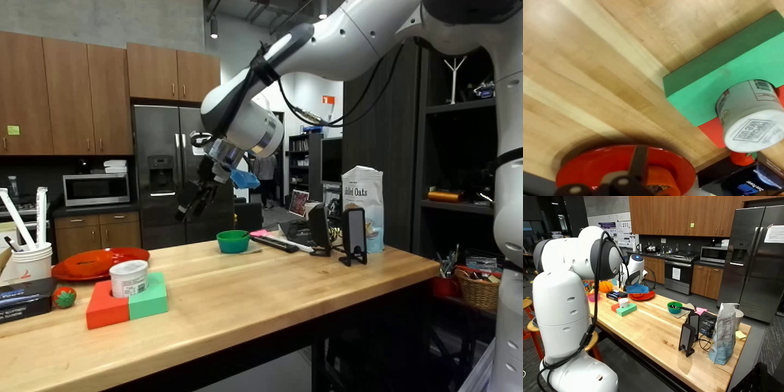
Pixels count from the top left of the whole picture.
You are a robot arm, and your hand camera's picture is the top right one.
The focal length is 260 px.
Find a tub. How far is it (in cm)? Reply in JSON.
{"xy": [757, 131], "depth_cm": 30.4}
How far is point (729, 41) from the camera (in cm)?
29.6
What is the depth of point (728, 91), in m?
0.308
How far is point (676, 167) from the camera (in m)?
0.484
